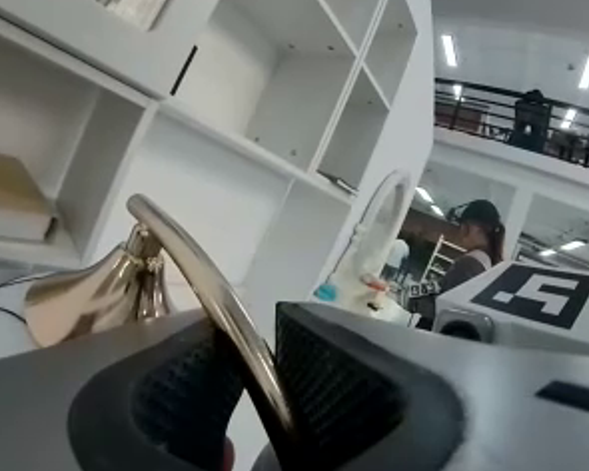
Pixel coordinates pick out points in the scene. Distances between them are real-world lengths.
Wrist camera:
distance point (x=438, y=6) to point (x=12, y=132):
572.2 cm
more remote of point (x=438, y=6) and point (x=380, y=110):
point (x=438, y=6)
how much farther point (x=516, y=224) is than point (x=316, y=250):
261.0 cm
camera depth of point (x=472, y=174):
389.6 cm
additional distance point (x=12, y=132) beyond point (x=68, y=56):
13.9 cm
